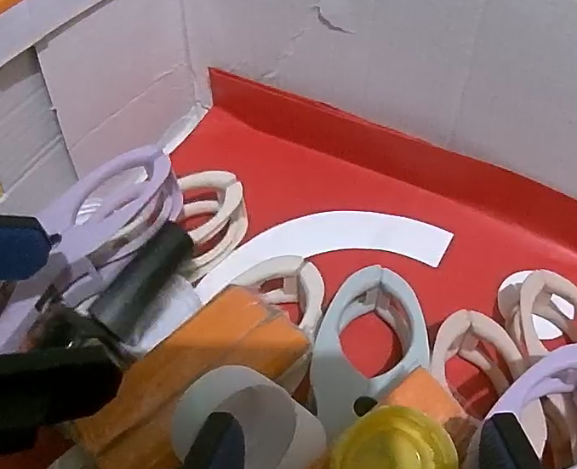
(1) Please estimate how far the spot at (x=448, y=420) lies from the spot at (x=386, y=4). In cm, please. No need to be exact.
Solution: 15
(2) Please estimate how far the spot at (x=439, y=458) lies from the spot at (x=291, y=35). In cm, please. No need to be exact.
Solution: 17
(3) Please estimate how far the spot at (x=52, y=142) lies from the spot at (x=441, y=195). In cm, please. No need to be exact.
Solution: 17
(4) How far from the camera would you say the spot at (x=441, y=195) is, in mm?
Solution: 222
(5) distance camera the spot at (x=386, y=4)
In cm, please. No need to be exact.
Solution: 18
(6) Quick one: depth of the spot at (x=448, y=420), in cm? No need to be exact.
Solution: 13
